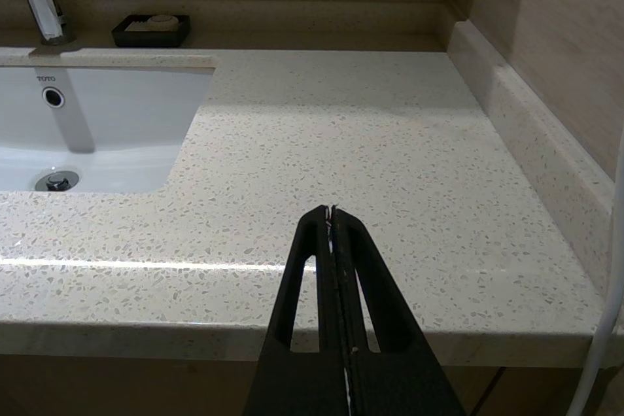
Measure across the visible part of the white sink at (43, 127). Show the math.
Real size ≈ 13.7 cm
Edge pixels: (43, 176), (44, 68)
Size in the image = √((44 - 43)² + (176 - 68)²) = 108 px
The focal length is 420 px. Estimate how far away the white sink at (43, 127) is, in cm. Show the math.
Distance = focal length · real size / size in the image = 420 · 13.7 / 108 = 53.3 cm
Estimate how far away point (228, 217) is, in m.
0.295
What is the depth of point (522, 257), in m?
0.265
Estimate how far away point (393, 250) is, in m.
0.269
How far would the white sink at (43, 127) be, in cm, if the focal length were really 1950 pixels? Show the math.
Distance = focal length · real size / size in the image = 1950 · 13.7 / 108 = 247.4 cm
